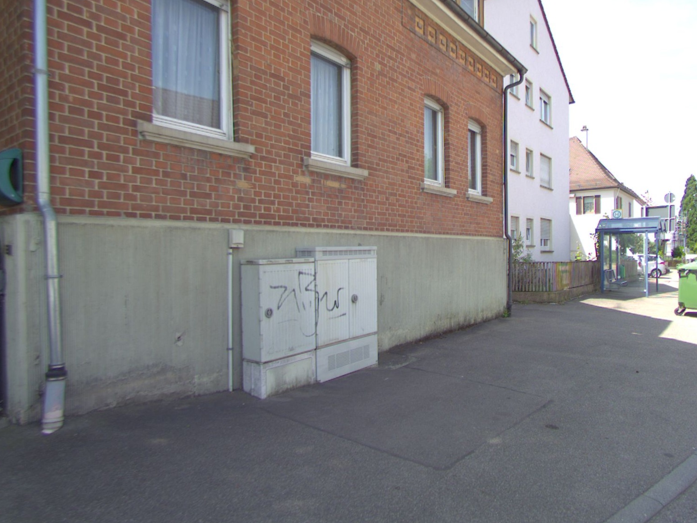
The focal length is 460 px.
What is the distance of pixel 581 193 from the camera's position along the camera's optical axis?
1429 inches

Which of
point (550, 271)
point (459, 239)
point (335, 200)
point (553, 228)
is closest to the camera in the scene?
point (335, 200)

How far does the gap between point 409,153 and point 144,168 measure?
169 inches

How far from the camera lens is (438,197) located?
802 centimetres

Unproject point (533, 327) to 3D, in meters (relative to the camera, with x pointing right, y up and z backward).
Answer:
(3.60, -1.24, -8.72)

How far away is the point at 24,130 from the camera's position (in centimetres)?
352

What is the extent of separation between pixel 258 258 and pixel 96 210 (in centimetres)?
142

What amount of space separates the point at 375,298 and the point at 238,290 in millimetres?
2324

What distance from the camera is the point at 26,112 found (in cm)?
349

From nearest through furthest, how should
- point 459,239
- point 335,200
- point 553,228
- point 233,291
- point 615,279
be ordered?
point 233,291 < point 335,200 < point 459,239 < point 615,279 < point 553,228

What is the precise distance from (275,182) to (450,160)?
13.9 ft

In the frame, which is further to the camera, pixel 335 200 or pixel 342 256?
pixel 335 200

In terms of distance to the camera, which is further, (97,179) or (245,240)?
(245,240)

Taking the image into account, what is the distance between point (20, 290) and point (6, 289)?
0.23 meters

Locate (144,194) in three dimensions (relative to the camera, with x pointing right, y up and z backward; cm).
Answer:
(-177, 56, -412)

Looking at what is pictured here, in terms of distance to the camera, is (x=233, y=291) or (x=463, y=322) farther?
(x=463, y=322)

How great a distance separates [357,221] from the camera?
6290 millimetres

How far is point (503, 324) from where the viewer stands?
9.16 m

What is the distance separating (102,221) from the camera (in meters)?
3.79

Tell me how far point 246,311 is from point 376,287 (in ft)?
7.51

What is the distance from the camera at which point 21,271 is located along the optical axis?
3388 millimetres

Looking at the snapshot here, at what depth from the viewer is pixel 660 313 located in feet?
37.8

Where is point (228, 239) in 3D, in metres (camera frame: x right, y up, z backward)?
(-1.18, 0.21, -4.67)
